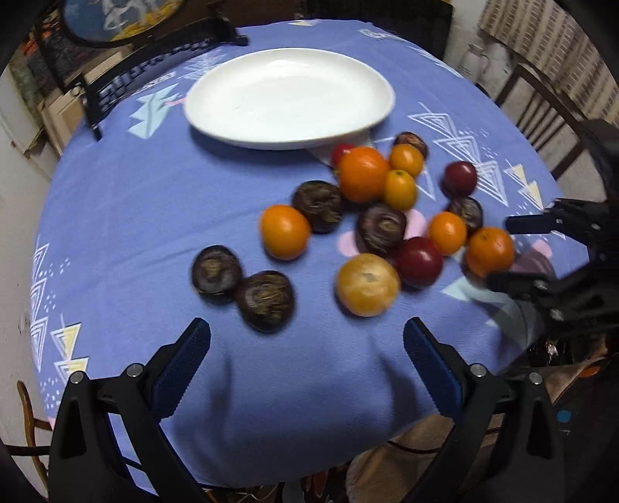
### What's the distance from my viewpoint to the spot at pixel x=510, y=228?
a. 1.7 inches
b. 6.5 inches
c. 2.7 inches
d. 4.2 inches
b

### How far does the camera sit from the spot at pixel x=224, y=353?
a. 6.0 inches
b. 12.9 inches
a

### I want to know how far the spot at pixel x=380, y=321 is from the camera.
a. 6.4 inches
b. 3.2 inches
a

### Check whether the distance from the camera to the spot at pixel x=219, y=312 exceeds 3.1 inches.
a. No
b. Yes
b

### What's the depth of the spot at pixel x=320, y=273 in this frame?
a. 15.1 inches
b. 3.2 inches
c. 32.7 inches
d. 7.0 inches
d

